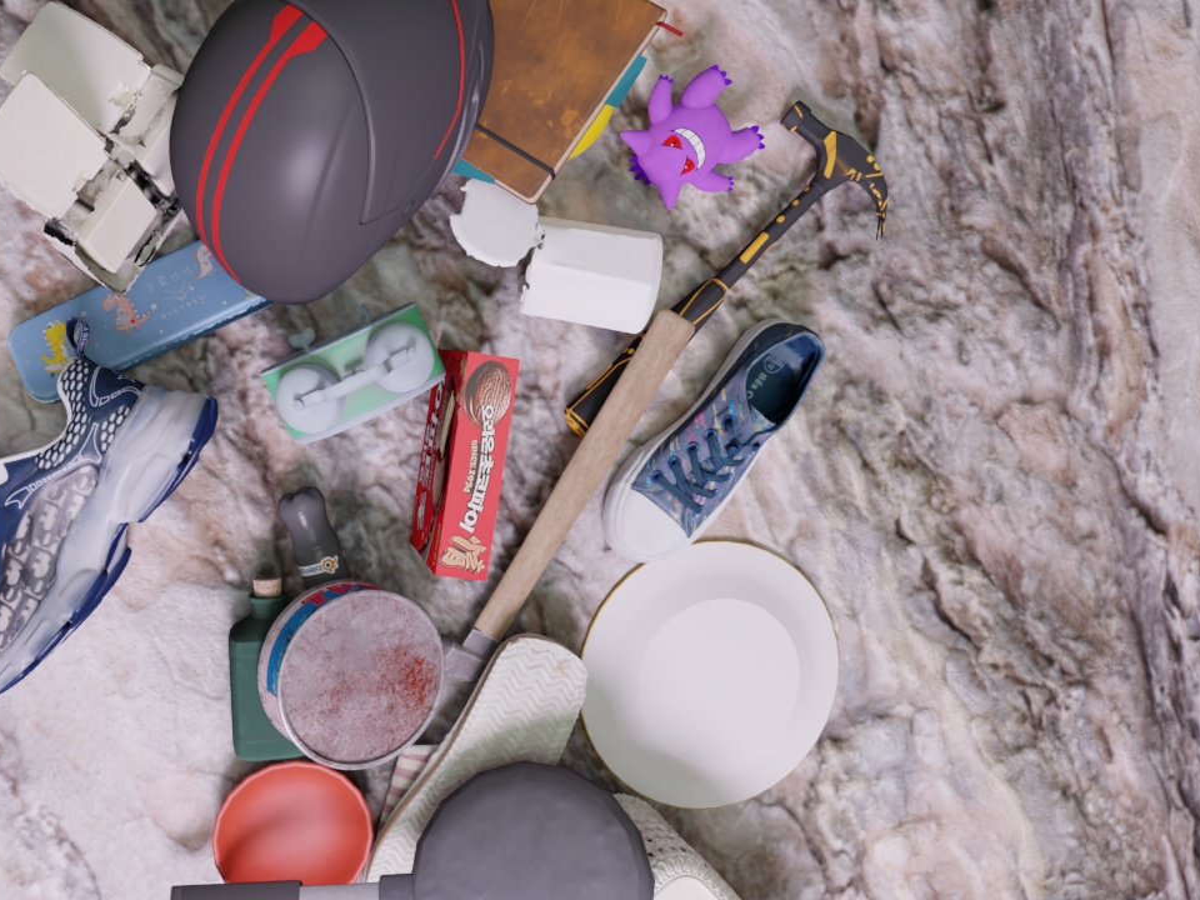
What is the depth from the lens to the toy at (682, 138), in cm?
88.0
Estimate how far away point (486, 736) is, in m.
0.878
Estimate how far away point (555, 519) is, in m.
0.867
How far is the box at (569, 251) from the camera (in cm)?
84.3
